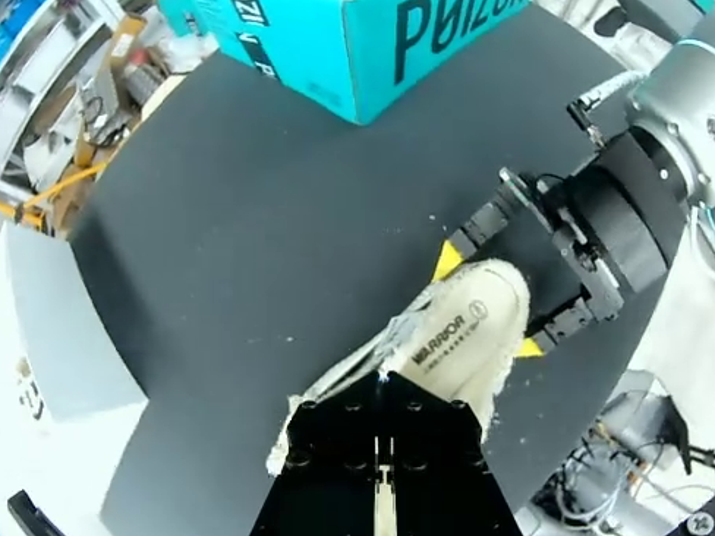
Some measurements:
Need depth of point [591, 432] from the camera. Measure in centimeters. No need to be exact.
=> Estimated at 69 cm.
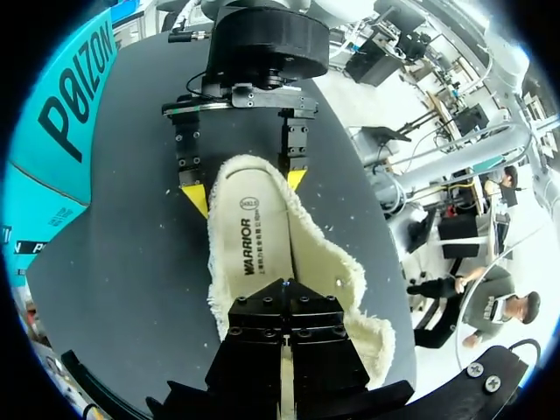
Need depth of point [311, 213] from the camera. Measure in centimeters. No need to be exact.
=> Estimated at 22 cm.
